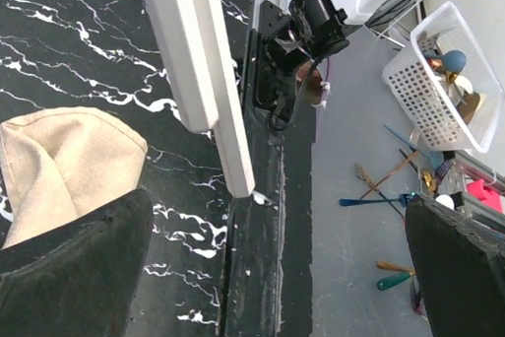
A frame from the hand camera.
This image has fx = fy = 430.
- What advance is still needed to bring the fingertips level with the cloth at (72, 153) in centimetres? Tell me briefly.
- Along the tool axis, the cloth at (72, 153) sits beyond the tool tip by 13.4 cm.
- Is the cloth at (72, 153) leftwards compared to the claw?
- yes
